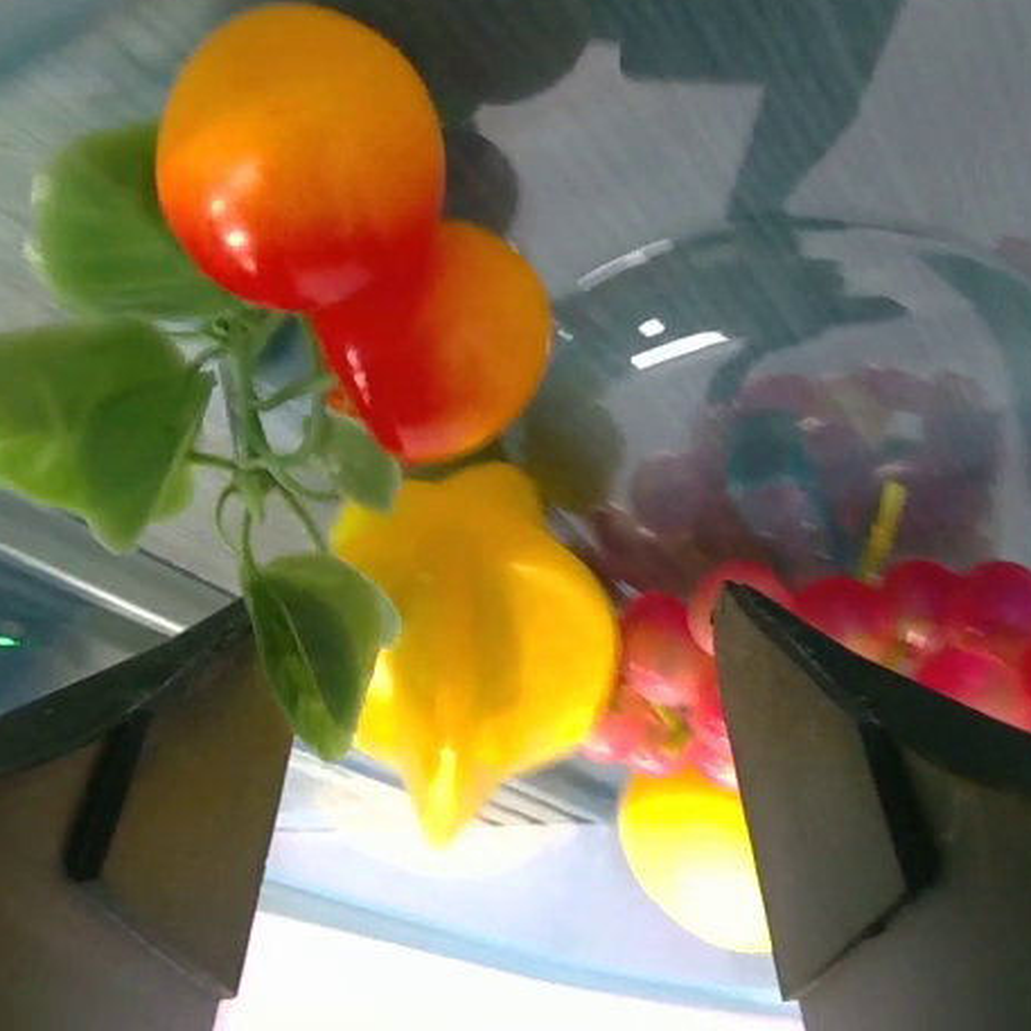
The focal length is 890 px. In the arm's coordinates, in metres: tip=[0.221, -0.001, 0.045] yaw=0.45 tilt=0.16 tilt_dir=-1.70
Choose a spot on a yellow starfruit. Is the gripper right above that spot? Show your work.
Yellow starfruit: at (486, 612)
Where the gripper would land: (511, 546)
Error right in the picture ~ -0.004 m
Error up in the picture ~ -0.008 m
Picture right, in the arm's axes = (cos(yaw), sin(yaw)) = (cos(0.45), sin(0.45)) = (0.900, 0.435)
Picture up, in the arm's axes = (-sin(yaw), cos(yaw)) = (-0.435, 0.900)
Move = error right * picture right + error up * picture up = -0.004 * (0.900, 0.435) + (-0.008) * (-0.435, 0.900) = (0.000, -0.009) m
Target = tip + move = (0.221, -0.001) + (0.000, -0.009) = (0.221, -0.010) m
Distance to move = sqrt(0.000**2 + (-0.009)**2) = 0.009 m
Lined up (within 0.02 m)? 0.009 < 0.02, so yes
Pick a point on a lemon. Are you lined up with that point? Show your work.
Lemon: at (700, 849)
Where the gripper would land: (511, 546)
Error right in the picture ~ 0.048 m
Error up in the picture ~ -0.089 m
Picture right, in the arm's axes = (cos(yaw), sin(yaw)) = (cos(0.45), sin(0.45)) = (0.900, 0.435)
Picture up, in the arm's axes = (-sin(yaw), cos(yaw)) = (-0.435, 0.900)
Move = error right * picture right + error up * picture up = 0.048 * (0.900, 0.435) + (-0.089) * (-0.435, 0.900) = (0.082, -0.059) m
Target = tip + move = (0.221, -0.001) + (0.082, -0.059) = (0.303, -0.060) m
Distance to move = sqrt(0.082**2 + (-0.059)**2) = 0.101 m
Lined up (within 0.02 m)? 0.101 >= 0.02, so no
